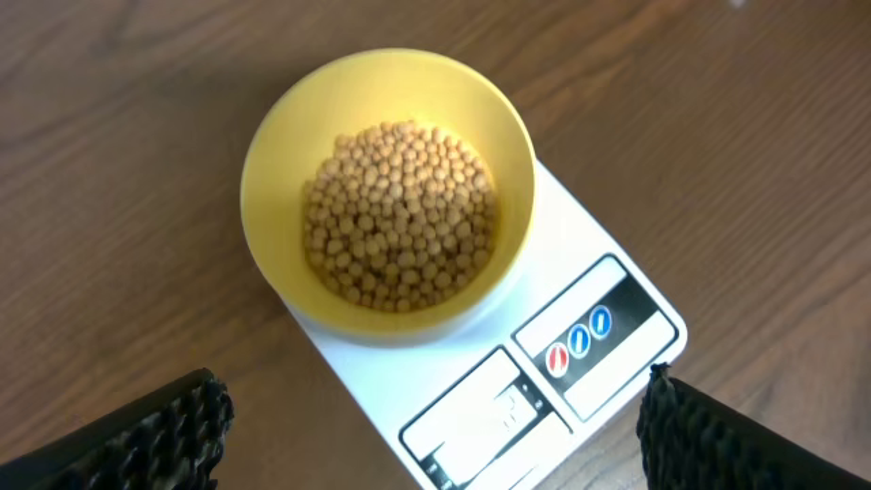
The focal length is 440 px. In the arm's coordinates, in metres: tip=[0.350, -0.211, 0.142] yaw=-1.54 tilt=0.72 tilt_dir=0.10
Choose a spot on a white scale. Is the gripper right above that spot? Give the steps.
White scale: at (485, 400)
Spot straight below the gripper: (452, 380)
Gap right in the picture ~ 0.017 m
Gap up in the picture ~ -0.010 m
Picture right, in the arm's axes = (cos(yaw), sin(yaw)) = (cos(-1.54), sin(-1.54)) = (0.031, -1.000)
Picture up, in the arm's axes = (-sin(yaw), cos(yaw)) = (1.000, 0.031)
Move = gap right * picture right + gap up * picture up = 0.017 * (0.031, -1.000) + (-0.010) * (1.000, 0.031) = (-0.009, -0.017) m
Target = tip + move = (0.350, -0.211) + (-0.009, -0.017) = (0.341, -0.228) m
Distance to move = sqrt((-0.009)**2 + (-0.017)**2) = 0.019 m
Lined up (within 0.02 m)? 0.019 < 0.02, so yes
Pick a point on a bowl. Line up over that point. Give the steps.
Bowl: at (379, 86)
Spot straight below the gripper: (452, 380)
Gap right in the picture ~ -0.031 m
Gap up in the picture ~ 0.131 m
Picture right, in the arm's axes = (cos(yaw), sin(yaw)) = (cos(-1.54), sin(-1.54)) = (0.031, -1.000)
Picture up, in the arm's axes = (-sin(yaw), cos(yaw)) = (1.000, 0.031)
Move = gap right * picture right + gap up * picture up = -0.031 * (0.031, -1.000) + 0.131 * (1.000, 0.031) = (0.130, 0.035) m
Target = tip + move = (0.350, -0.211) + (0.130, 0.035) = (0.480, -0.176) m
Distance to move = sqrt(0.130**2 + 0.035**2) = 0.135 m
Already lined up (within 0.02 m)? 0.135 >= 0.02, so no
